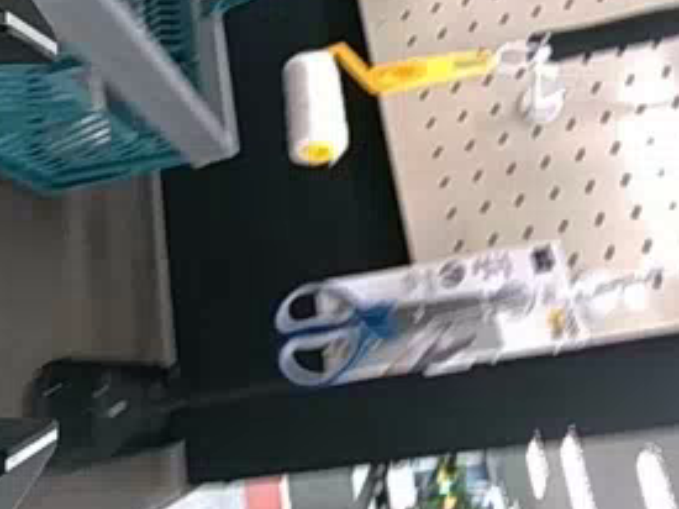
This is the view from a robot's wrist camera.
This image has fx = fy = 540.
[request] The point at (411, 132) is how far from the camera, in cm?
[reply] roughly 49.1 centimeters
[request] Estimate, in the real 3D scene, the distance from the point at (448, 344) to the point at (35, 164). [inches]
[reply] roughly 12.6 inches
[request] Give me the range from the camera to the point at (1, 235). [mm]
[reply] roughly 347 millimeters
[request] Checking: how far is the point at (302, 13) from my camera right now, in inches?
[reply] roughly 23.9 inches
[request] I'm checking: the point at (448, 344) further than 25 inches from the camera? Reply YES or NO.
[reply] NO
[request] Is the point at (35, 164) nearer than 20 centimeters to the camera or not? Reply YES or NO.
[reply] NO
